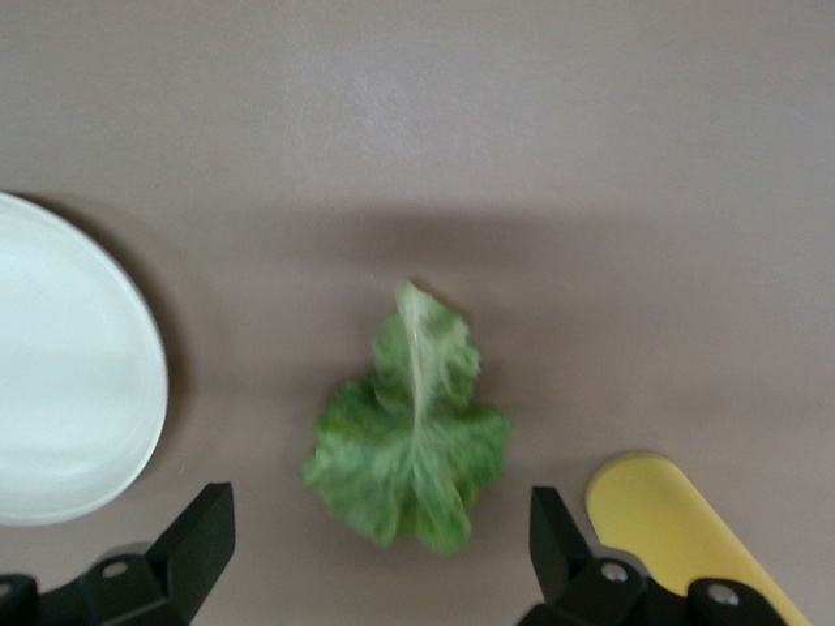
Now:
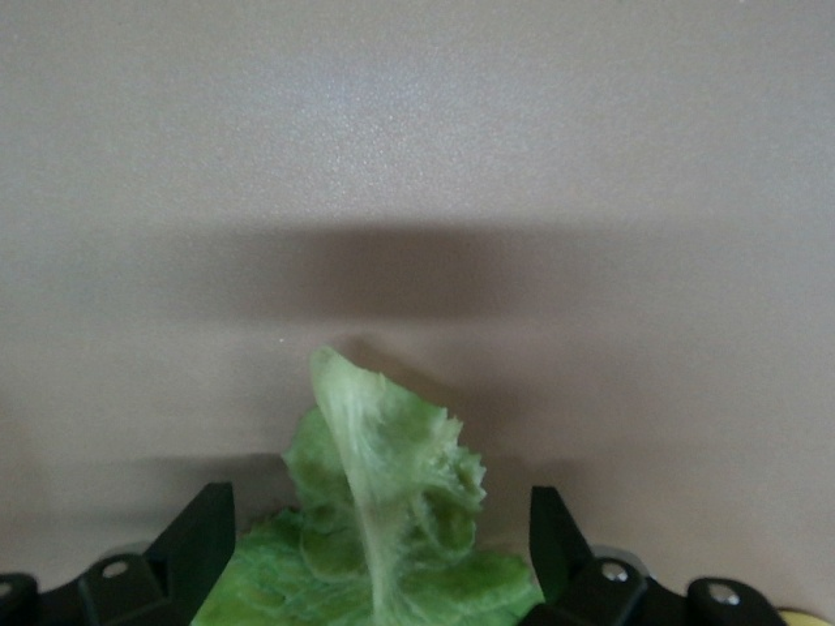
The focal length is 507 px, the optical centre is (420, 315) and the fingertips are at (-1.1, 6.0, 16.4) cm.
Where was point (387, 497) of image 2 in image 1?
[428, 362]
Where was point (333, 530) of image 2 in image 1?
[393, 384]
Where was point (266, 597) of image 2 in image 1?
[352, 419]
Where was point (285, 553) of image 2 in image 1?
[363, 398]
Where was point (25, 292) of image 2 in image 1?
[231, 239]
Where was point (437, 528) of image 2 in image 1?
[451, 383]
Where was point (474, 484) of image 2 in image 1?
[472, 362]
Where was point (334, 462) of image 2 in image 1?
[399, 343]
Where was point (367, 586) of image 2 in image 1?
[411, 412]
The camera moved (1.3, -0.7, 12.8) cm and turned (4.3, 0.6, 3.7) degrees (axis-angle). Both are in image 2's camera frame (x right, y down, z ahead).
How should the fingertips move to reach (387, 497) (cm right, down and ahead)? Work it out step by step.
Match in image 1: (428, 362)
Lens distortion: small
With the camera's turn undone = (428, 362) rotated by (-4.3, -0.6, -3.7) degrees = (427, 400)
Disparity in y = 400 - 497 = -97 px
Pixels from centre = 400 - 315 = 85 px
Depth = (focal length * move down - pixels from centre * move ahead) / disparity = (507 * (-0.7) - 85 * 12.8) / (-97) = (-354.9 - 1088) / (-97) = -1442.9 / (-97) = 14.9 cm
Right of the camera = (x - centre x) * depth / focal length = (387 - 420) * 14.9 / 507 = -1.0 cm
Down from the camera = (y - centre y) * depth / focal length = (497 - 315) * 14.9 / 507 = 5.3 cm
From the fingertips = (right, down, depth) - fingertips = (-1.0, 5.3, 14.9) - (-1.1, 6.0, 16.4) = (0.1, -0.7, -1.5) cm
Between the fingers? yes
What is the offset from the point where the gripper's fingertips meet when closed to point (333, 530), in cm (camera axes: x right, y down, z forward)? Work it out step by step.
Match in image 1: (393, 384)
Lens distortion: small
With the camera's turn undone = (393, 384) rotated by (-4.3, -0.6, -3.7) degrees = (393, 425)
Disparity in y = 425 - 530 = -105 px
Pixels from centre = 425 - 315 = 110 px
Depth = (focal length * move down - pixels from centre * move ahead) / disparity = (507 * (-0.7) - 110 * 12.8) / (-105) = (-354.9 - 1408) / (-105) = -1762.9 / (-105) = 16.8 cm
Right of the camera = (x - centre x) * depth / focal length = (333 - 420) * 16.8 / 507 = -2.9 cm
Down from the camera = (y - centre y) * depth / focal length = (530 - 315) * 16.8 / 507 = 7.1 cm
From the fingertips = (right, down, depth) - fingertips = (-2.9, 7.1, 16.8) - (-1.1, 6.0, 16.4) = (-1.8, 1.1, 0.4) cm
Between the fingers? maybe
